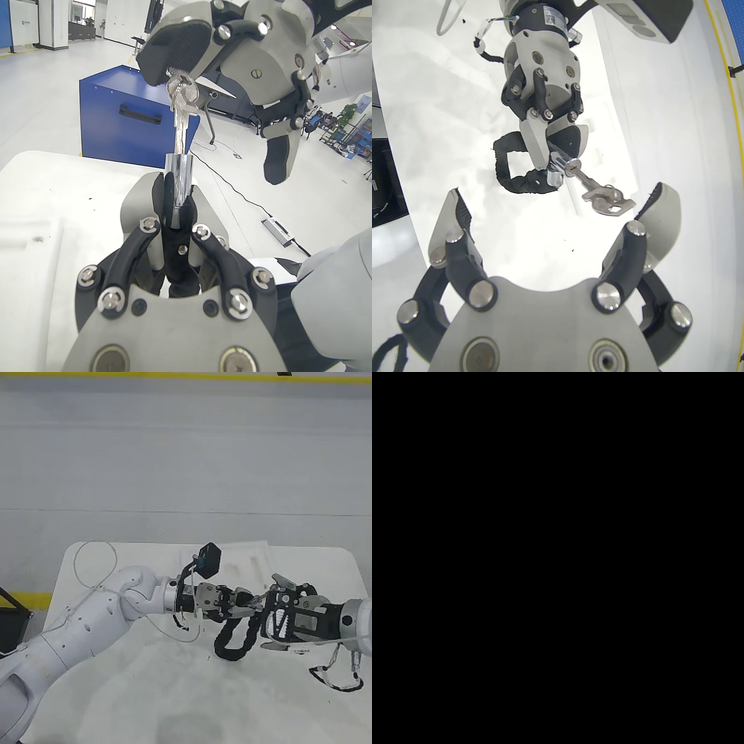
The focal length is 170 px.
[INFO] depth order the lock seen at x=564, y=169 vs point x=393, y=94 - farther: point x=393, y=94
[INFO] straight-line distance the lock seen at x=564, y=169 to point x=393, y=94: 439 millimetres
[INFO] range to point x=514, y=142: 197 millimetres
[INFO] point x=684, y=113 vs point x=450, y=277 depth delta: 1501 millimetres
